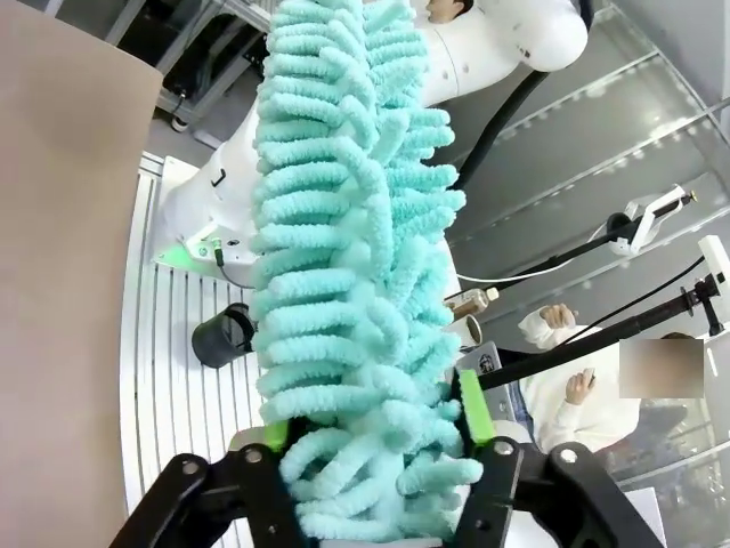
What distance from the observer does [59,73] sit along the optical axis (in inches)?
17.44

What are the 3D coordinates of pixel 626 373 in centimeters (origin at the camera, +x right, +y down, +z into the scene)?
(77.7, 24.8, 108.2)

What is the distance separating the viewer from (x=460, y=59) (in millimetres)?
440

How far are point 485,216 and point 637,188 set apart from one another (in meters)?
1.01

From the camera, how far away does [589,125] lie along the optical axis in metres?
2.28

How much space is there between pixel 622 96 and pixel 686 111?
46.1 cm

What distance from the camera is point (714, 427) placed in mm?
1587

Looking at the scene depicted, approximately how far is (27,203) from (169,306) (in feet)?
0.86

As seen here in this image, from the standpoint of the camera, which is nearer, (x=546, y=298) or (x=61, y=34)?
(x=61, y=34)

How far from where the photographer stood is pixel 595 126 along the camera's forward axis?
2258 millimetres

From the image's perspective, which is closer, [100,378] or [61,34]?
[100,378]

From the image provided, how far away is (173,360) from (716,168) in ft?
9.30

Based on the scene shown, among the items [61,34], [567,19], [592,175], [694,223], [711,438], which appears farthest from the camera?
[592,175]

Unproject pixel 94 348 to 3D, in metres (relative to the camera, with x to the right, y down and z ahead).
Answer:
(-0.310, 0.062, 0.382)

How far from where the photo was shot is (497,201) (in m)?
2.54

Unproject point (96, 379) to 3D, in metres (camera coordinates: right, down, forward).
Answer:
(-0.301, 0.094, 0.370)

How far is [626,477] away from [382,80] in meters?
2.44

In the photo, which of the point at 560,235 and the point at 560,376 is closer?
the point at 560,376

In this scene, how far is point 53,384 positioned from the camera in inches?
12.79

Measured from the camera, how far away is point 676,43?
176.4 centimetres

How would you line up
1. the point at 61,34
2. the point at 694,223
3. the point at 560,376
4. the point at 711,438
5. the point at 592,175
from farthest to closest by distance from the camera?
the point at 592,175, the point at 694,223, the point at 711,438, the point at 560,376, the point at 61,34

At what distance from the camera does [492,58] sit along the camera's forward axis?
17.23 inches

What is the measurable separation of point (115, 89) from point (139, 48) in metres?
1.13
